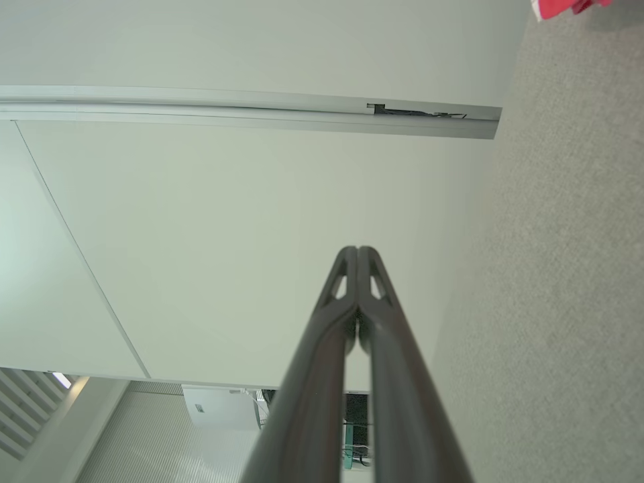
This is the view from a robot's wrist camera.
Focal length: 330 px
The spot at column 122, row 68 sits 627 mm from the camera.
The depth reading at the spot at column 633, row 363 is 139 mm.
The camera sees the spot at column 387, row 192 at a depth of 714 mm.
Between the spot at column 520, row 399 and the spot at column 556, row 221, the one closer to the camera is the spot at column 556, row 221.
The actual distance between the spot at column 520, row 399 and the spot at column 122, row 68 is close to 785 mm.
